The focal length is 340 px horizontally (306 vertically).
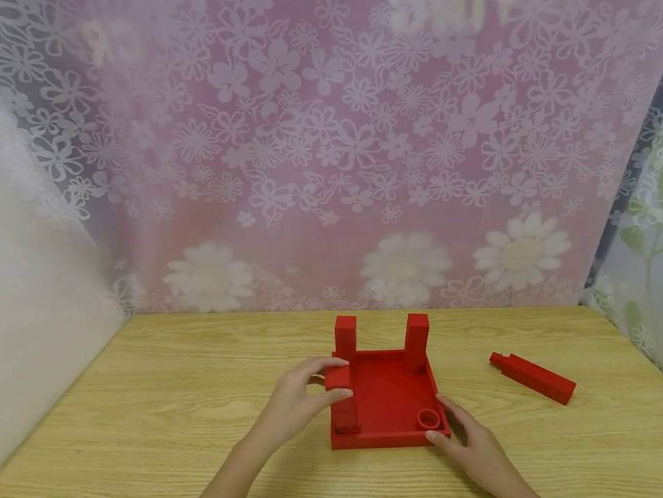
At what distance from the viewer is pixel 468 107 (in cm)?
51.2

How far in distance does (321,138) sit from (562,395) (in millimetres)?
582

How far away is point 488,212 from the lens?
60.3cm

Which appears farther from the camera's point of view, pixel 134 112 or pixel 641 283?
pixel 641 283

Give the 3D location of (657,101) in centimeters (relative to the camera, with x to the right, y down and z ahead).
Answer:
(53.9, -27.0, 53.5)

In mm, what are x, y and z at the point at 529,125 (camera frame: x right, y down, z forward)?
(313, -216, 522)

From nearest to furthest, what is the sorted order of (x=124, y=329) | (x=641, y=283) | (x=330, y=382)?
1. (x=330, y=382)
2. (x=641, y=283)
3. (x=124, y=329)

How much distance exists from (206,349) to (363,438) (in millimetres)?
341

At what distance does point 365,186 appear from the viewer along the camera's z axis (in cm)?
57.9

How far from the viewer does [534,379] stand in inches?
21.01

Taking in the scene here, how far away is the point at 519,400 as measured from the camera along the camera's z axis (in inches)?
20.48

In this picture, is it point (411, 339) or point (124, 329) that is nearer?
point (411, 339)

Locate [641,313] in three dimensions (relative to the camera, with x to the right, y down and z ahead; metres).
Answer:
(0.558, 0.129, 0.586)

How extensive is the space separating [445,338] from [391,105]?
46.7cm

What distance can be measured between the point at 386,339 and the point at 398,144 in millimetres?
401

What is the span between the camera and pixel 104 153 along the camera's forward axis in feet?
1.921

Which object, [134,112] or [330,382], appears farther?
[134,112]

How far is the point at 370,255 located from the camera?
66.2 centimetres

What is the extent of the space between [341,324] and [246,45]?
0.455m

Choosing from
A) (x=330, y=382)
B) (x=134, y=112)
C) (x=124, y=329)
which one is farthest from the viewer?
(x=124, y=329)

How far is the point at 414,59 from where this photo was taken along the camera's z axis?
474mm

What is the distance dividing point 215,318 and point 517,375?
583 mm

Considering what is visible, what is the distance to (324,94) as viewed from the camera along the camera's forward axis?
1.691 feet
